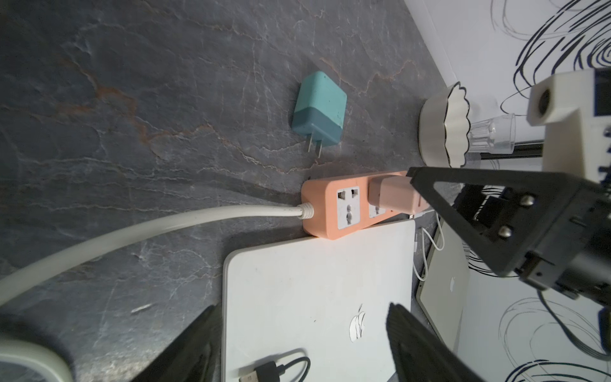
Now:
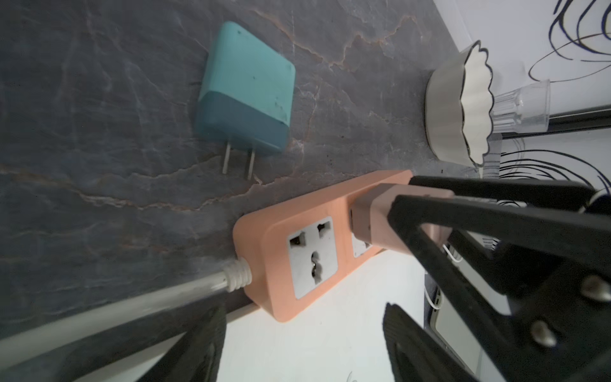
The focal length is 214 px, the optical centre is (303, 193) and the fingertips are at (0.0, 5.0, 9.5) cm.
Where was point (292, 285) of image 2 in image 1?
[337, 220]
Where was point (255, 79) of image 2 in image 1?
[330, 102]
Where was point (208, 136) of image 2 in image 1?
[301, 131]
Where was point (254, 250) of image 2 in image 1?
[319, 194]
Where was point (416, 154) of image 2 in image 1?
[411, 160]
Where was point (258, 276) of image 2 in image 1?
[319, 212]
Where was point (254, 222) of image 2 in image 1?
[316, 183]
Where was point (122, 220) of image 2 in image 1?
[256, 171]
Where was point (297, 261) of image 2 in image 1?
[340, 207]
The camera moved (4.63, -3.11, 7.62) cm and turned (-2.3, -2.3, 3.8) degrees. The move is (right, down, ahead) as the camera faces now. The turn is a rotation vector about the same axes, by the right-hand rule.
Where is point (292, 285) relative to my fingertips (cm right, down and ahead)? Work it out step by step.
Same point in image 1: (337, 220)
Lens distortion: small
Corrected for the turn = (337, 220) rotated by (2.3, 2.3, -3.8) degrees = (347, 209)
Shift in y = 209 − 285 = -76 px
Pixels from centre = 209 − 193 = 16 px
Depth = (focal length × move down − pixels from centre × move ahead) / shift = (214 × (-3.11) − 16 × 7.62) / (-76) = (-665.54 − 121.92) / (-76) = -787.46 / (-76) = 10.4 cm
Right of the camera ≈ -0.5 cm
Down from the camera ≈ 4.2 cm
From the fingertips = (right, down, depth) − fingertips = (-0.5, 4.2, 10.4) − (0.0, 5.0, 9.5) = (-0.5, -0.8, 0.9) cm
Between the fingers? maybe
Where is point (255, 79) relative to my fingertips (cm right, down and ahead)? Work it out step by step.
Same point in image 1: (330, 102)
Lens distortion: small
Corrected for the turn = (330, 102) rotated by (2.3, 2.3, -3.8) degrees = (333, 89)
Shift in x = 333 − 255 = 78 px
Pixels from centre = 333 − 303 = 30 px
Depth = (focal length × move right − pixels from centre × move ahead) / shift = (214 × 4.63 − 30 × 7.62) / 78 = (990.82 − 228.6) / 78 = 762.22 / 78 = 9.8 cm
Right of the camera ≈ -2.2 cm
Down from the camera ≈ -4.9 cm
From the fingertips = (right, down, depth) − fingertips = (-2.2, -4.9, 9.8) − (0.0, 5.0, 9.5) = (-2.2, -9.9, 0.3) cm
Between the fingers? no
